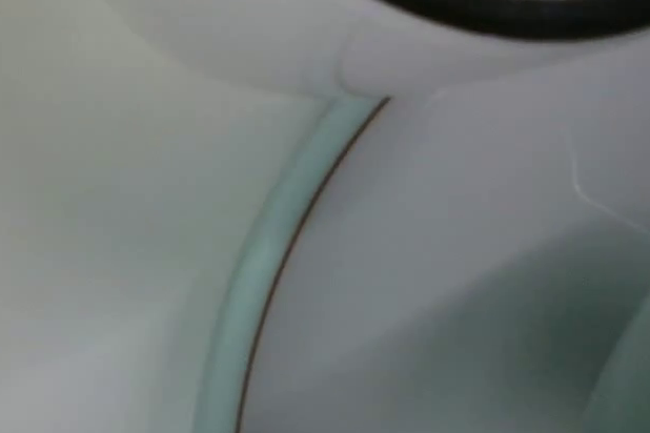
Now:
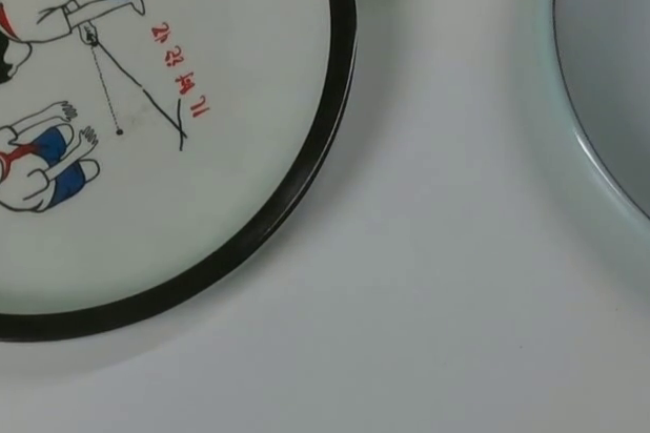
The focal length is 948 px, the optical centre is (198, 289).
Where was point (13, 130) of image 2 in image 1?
out of view
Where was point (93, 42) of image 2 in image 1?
out of view
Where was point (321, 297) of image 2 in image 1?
out of view
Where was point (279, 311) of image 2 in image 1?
out of view
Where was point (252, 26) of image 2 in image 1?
out of view
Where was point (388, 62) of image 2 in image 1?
out of view
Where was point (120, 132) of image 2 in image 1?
out of view
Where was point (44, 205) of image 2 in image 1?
out of view
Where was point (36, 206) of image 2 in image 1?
out of view
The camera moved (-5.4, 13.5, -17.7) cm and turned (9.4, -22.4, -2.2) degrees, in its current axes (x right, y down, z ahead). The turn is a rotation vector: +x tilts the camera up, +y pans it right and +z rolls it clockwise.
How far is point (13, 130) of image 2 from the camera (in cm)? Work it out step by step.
In image 1: out of view, so can't triangulate
Depth ~ 29.7 cm
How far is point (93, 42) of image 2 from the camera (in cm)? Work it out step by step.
In image 1: out of view, so can't triangulate
Depth ~ 30.1 cm
